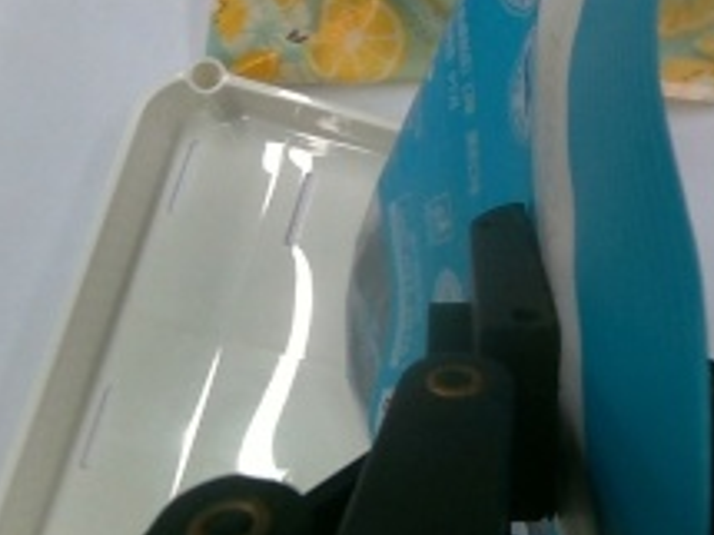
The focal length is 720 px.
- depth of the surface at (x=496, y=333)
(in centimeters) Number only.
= 8.0
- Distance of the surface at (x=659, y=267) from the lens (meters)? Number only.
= 0.065
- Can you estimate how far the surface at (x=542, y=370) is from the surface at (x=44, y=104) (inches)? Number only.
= 12.9
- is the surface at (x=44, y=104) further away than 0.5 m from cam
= no
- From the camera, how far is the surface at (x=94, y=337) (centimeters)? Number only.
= 32.9
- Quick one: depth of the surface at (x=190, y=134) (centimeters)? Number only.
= 34.2
